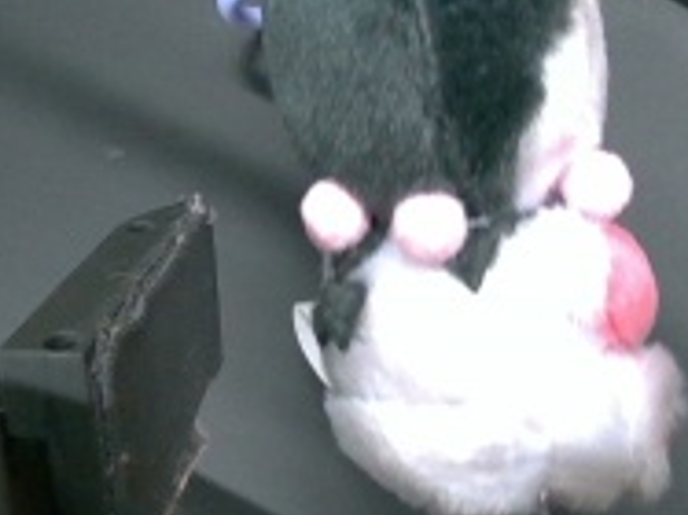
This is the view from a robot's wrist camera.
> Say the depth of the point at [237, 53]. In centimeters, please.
That's 17.4 cm.
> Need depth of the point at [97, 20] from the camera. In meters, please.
I'd say 0.178 m.
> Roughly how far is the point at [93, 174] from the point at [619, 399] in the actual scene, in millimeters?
~116 mm
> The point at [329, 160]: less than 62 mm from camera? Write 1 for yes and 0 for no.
0
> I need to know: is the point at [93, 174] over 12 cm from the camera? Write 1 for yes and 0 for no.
1
